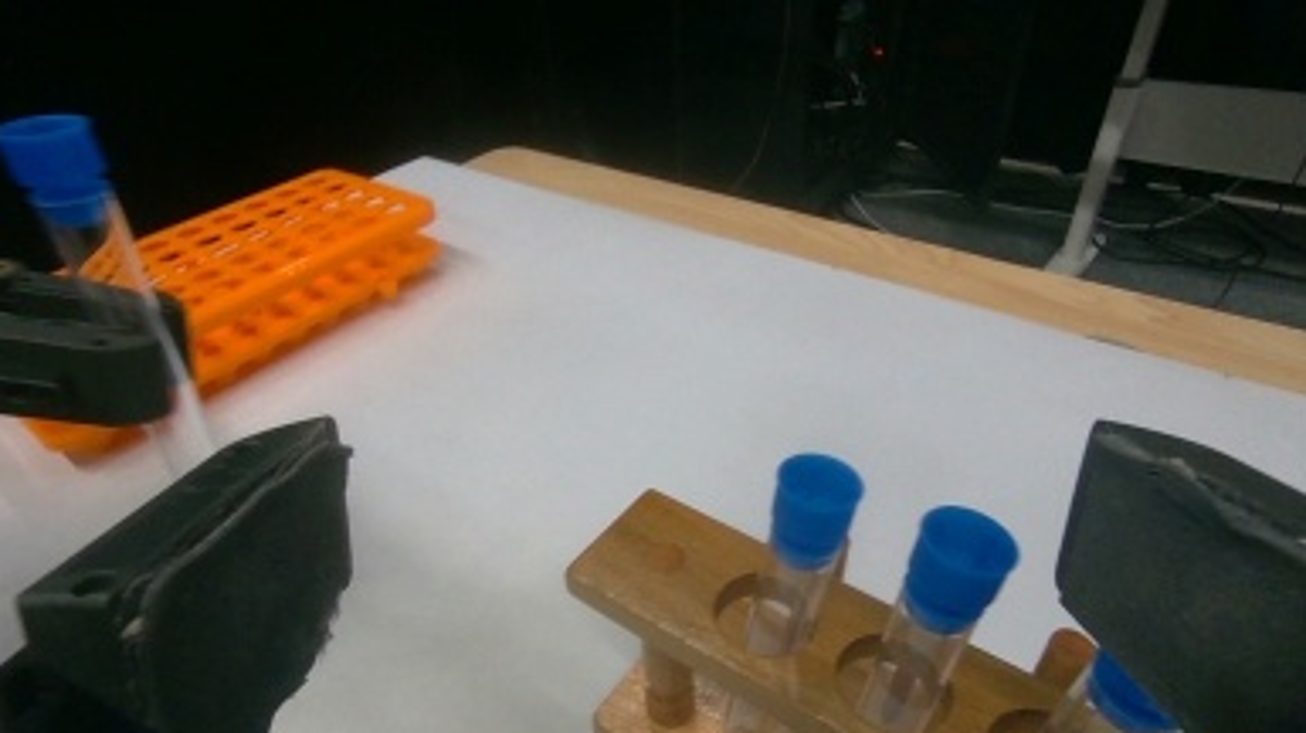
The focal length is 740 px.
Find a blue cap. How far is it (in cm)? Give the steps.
Location: (965, 551)
Edge pixels: (926, 627), (982, 514)
Span in the image = √((982 − 926)² + (627 − 514)²) = 126 px
Real span ≈ 2.2 cm
Depth = focal length × real span ÷ span in the image = 740 × 2.2 ÷ 126 = 12.9 cm
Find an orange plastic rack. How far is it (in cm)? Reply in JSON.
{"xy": [290, 259], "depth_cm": 41.0}
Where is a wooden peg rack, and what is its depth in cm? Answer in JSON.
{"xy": [666, 575], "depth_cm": 17.3}
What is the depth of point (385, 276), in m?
0.443
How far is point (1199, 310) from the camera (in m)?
0.413
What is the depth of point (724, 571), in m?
0.173
